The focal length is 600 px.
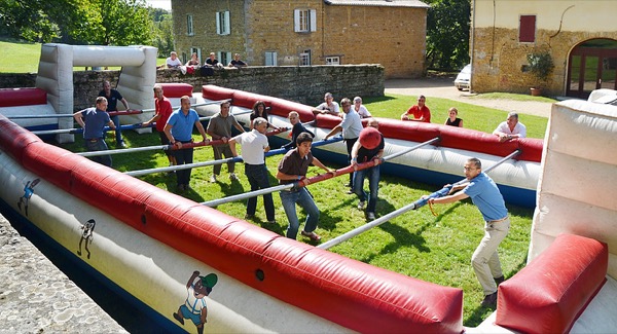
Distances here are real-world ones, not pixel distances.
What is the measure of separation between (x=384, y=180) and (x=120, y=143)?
5.85m

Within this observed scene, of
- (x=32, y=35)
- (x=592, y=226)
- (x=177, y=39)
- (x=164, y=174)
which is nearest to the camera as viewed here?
(x=592, y=226)

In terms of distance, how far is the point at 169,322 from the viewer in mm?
5727

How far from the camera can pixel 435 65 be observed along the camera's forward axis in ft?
134

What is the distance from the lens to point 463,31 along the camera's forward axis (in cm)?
3725

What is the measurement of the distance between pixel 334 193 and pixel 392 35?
25404 mm

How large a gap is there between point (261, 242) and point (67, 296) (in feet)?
5.94

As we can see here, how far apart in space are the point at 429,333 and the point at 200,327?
7.37 feet

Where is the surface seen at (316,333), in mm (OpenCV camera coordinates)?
(58, 1254, 4523)

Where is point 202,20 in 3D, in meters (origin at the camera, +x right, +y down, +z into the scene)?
(-5.72, -7.91, 32.31)

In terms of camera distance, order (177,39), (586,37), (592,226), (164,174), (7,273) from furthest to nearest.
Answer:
(177,39), (586,37), (164,174), (592,226), (7,273)

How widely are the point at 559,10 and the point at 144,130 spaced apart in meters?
19.3

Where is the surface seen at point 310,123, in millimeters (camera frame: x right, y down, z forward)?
(33, -921, 12820)

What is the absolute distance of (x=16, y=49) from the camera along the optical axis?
45094 mm

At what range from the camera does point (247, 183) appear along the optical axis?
35.3ft

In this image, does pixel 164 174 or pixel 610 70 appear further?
pixel 610 70

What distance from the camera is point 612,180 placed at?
546cm

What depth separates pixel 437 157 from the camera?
1071cm

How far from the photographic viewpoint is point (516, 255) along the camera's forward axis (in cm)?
785

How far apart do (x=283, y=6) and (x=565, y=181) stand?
25.3 metres

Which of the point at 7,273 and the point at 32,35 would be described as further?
the point at 32,35

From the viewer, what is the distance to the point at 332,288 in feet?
14.6

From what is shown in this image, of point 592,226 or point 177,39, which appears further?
point 177,39
